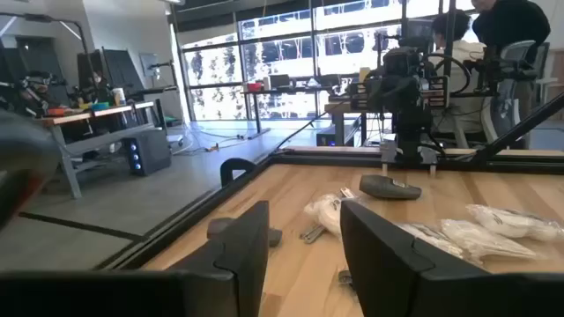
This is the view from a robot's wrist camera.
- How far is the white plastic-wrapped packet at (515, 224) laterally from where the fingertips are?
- Roughly 0.302m right for the white plastic-wrapped packet at (515, 224).
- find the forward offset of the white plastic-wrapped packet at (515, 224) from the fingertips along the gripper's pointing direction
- Looks like 0.232m.
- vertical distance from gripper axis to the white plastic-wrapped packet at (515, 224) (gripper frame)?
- Looks like 0.155m down.
